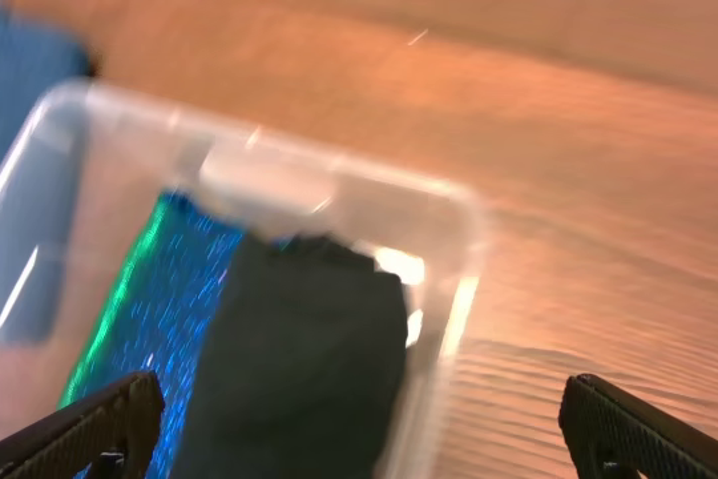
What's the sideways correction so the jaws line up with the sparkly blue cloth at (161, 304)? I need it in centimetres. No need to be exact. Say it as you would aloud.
Fifteen centimetres to the left
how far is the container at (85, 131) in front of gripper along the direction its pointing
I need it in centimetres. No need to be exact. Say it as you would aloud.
Twenty-one centimetres
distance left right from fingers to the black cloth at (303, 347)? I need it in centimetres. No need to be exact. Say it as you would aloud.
Three centimetres to the left
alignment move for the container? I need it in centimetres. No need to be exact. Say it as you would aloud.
Eighteen centimetres to the left / two centimetres up
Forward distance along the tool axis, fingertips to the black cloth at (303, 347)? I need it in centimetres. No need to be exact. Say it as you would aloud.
Fourteen centimetres
